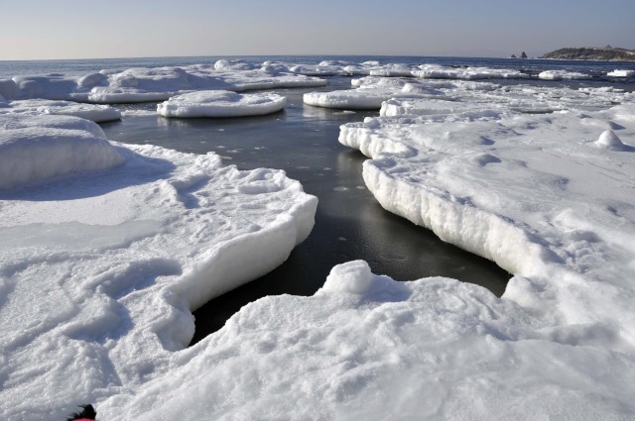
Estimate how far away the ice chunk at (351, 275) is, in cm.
323.8
